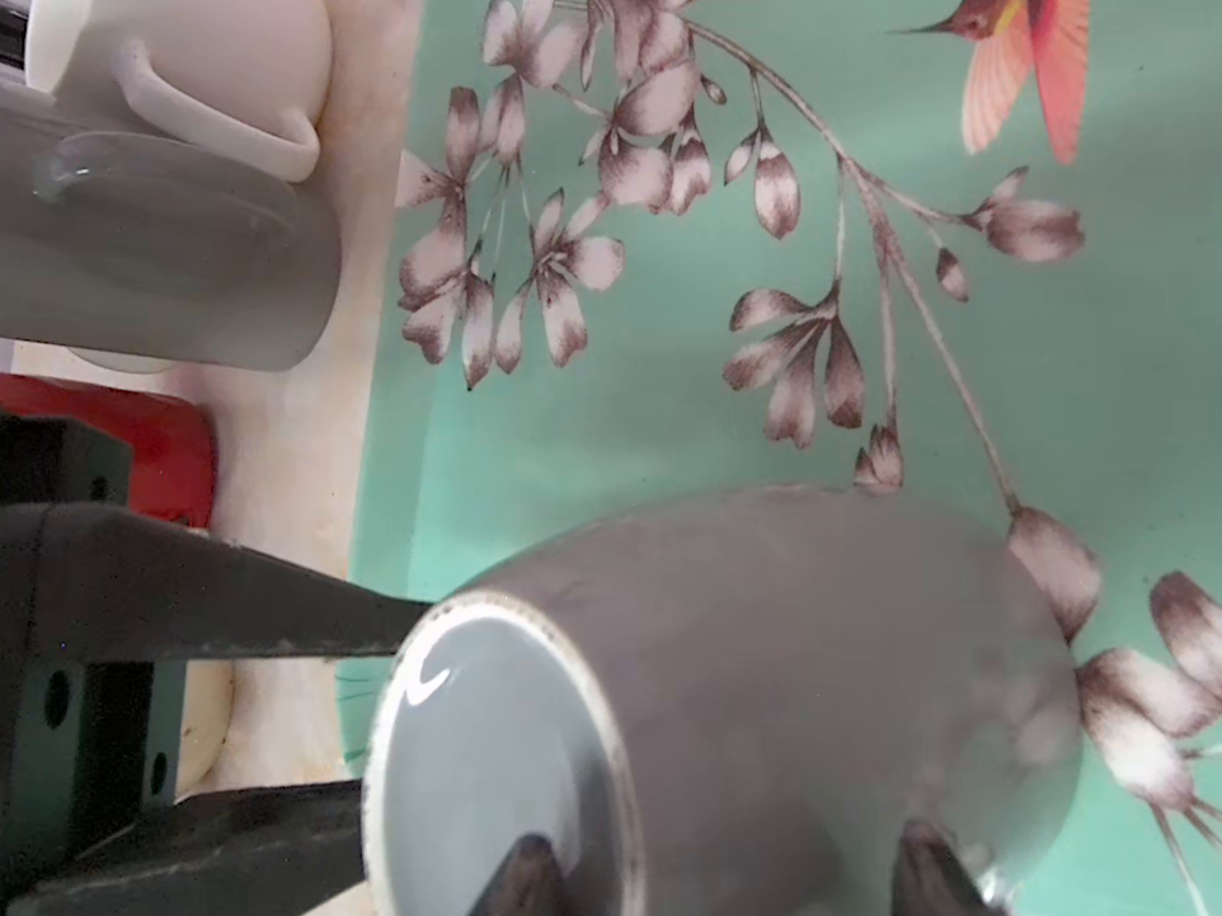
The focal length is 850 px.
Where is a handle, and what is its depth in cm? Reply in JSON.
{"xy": [153, 94], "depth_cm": 30.6}
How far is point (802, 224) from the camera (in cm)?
21.4
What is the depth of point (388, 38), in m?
0.355
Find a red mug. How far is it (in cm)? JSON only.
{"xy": [169, 433], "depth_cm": 38.3}
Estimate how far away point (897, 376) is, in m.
0.193
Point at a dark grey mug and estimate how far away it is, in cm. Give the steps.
Pixel: (102, 238)
Opposite edges: (109, 351), (154, 134)
Span in pixels = √((154 - 109)² + (351 - 134)²) = 222 px
Real span ≈ 7.6 cm
Distance from the camera = focal length × real span / span in pixels = 850 × 7.6 / 222 = 29.1 cm
